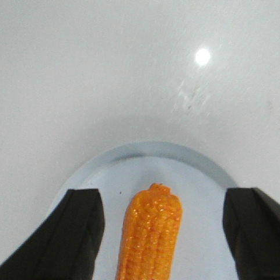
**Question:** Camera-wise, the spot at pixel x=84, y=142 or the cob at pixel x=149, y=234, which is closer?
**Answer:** the cob at pixel x=149, y=234

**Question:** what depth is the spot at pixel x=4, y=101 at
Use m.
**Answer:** roughly 0.274 metres

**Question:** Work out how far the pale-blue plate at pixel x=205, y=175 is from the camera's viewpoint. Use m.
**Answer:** roughly 0.251 metres

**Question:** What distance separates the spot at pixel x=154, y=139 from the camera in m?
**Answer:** roughly 0.261 metres

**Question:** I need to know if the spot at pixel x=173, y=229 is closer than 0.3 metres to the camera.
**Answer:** yes

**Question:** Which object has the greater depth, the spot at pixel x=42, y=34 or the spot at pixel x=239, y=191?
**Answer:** the spot at pixel x=42, y=34

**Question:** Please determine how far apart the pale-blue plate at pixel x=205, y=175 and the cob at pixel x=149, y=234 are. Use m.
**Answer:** roughly 0.078 metres

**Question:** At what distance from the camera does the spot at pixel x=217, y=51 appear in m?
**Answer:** roughly 0.269 metres

